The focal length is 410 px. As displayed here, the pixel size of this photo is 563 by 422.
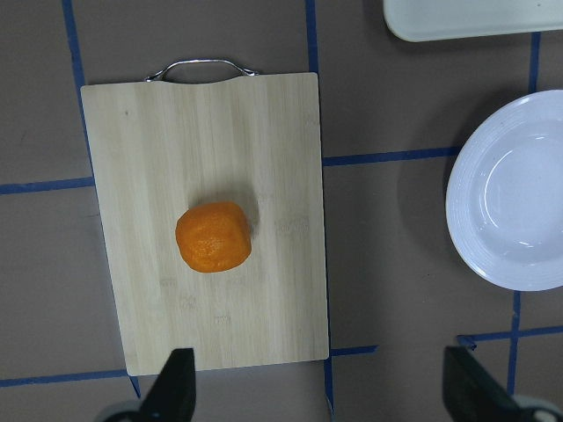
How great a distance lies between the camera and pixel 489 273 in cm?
46.0

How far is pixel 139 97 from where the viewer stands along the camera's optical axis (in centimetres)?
42.1

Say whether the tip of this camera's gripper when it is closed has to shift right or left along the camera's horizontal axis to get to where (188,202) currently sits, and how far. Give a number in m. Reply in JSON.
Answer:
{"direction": "left", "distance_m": 0.117}

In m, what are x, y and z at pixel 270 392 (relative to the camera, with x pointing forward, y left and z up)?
(0.515, 0.017, -0.227)

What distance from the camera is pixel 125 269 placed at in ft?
1.508

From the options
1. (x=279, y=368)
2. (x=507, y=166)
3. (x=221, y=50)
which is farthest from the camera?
(x=279, y=368)

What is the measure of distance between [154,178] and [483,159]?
13.88 inches

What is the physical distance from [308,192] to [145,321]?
0.790 feet

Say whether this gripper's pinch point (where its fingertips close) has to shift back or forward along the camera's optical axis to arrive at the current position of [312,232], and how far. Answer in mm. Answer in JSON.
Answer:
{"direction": "forward", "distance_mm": 304}

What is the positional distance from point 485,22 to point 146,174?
392 millimetres

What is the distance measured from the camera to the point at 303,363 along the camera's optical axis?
508mm

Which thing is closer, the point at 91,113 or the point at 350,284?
the point at 91,113

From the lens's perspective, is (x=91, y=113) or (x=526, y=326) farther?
(x=526, y=326)

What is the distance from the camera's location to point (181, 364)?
0.436 feet

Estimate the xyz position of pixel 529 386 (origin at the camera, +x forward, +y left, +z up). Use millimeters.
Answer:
(536, -324, -230)

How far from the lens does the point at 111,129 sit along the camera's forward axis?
0.426 meters

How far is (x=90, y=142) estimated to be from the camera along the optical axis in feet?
1.405

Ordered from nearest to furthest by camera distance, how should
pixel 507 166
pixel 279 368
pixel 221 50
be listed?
pixel 221 50 < pixel 507 166 < pixel 279 368

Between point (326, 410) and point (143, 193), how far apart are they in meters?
0.354

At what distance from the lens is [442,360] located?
51.9 cm

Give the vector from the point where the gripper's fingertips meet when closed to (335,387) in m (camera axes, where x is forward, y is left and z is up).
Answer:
(0.359, -0.053, -0.165)

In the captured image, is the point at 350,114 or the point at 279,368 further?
the point at 279,368

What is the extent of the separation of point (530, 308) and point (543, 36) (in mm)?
319

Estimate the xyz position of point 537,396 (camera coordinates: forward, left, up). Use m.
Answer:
(0.541, -0.337, -0.246)

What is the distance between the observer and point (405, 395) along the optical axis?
0.528 meters

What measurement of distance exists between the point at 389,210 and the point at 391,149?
70 mm

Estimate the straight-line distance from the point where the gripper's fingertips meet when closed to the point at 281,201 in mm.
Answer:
302
